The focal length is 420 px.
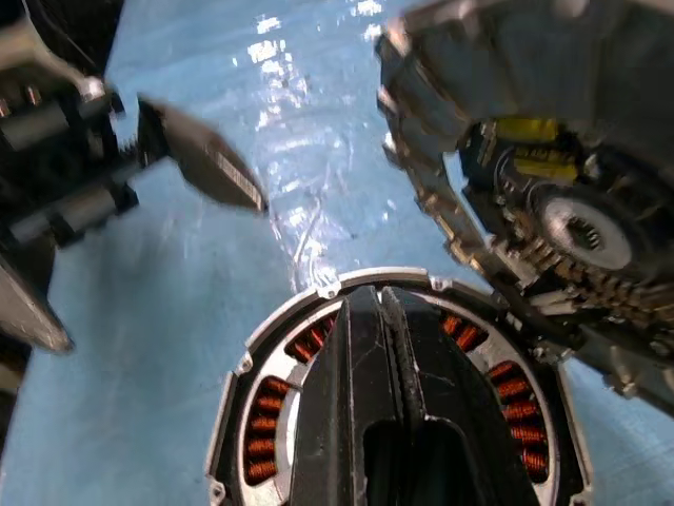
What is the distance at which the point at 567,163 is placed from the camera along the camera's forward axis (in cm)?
6.5

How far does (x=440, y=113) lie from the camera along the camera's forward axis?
2.83 inches

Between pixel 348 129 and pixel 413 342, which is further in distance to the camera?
pixel 348 129

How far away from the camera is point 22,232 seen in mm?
152

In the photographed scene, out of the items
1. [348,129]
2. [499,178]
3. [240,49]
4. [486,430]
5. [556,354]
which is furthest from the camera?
[240,49]

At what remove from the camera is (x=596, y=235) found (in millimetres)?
70

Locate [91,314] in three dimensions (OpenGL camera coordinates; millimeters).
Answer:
(-120, -30, -204)

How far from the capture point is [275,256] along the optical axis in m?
0.197

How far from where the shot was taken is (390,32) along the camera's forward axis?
0.222 ft

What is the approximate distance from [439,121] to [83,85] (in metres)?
0.141

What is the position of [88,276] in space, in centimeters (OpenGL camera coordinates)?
(-13.2, -1.2, -22.2)

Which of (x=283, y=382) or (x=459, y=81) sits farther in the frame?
(x=283, y=382)

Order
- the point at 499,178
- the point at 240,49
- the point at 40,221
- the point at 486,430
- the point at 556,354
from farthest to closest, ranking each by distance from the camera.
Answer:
the point at 240,49, the point at 40,221, the point at 556,354, the point at 499,178, the point at 486,430

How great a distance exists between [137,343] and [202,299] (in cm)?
3.4

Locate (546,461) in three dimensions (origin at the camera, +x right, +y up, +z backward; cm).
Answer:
(4.9, -4.7, -9.4)

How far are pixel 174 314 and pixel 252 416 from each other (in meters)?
0.095

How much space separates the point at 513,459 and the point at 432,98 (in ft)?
0.188

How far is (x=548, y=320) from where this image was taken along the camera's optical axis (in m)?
0.100

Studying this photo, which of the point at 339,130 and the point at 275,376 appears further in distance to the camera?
the point at 339,130

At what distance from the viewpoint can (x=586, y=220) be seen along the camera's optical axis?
6.9 cm

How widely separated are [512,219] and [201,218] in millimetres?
178

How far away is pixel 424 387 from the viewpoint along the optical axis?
0.063 meters

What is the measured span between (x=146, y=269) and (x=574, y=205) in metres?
0.200
